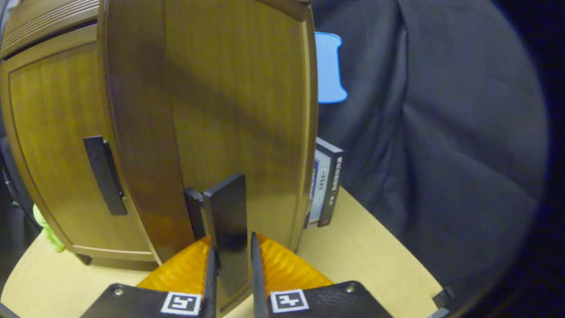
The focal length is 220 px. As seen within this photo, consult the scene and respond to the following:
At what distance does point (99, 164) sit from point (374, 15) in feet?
3.371

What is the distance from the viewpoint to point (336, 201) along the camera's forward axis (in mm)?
689

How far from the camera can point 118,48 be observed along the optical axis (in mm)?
68

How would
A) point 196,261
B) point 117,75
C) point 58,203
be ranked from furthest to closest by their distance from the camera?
point 58,203 > point 196,261 > point 117,75

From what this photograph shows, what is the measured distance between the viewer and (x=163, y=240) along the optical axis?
0.391ft

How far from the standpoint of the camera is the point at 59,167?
0.510 feet

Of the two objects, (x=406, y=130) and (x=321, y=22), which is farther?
(x=406, y=130)

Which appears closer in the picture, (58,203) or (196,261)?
(196,261)

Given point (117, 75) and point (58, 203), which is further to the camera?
point (58, 203)

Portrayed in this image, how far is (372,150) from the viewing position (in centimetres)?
85.9

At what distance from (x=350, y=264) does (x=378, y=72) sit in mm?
739

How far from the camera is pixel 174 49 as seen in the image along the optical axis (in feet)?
0.325

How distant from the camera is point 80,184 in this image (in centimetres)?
17.5

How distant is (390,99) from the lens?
0.784m

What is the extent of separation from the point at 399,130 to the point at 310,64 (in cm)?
76.9

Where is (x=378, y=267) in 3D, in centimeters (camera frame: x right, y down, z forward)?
(23.9, 27.9, 40.3)

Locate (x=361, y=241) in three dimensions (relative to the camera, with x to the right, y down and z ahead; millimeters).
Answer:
(217, 239, 496)

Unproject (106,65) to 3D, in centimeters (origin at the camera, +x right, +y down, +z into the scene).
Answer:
(-8.1, -5.1, 6.6)

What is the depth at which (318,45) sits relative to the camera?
24.46 inches

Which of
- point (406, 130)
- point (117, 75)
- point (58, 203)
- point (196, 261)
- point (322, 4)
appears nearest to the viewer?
point (117, 75)

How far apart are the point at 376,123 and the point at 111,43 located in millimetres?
885

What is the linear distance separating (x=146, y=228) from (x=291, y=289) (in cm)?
9.5

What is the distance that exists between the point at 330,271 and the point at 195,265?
1.378 feet
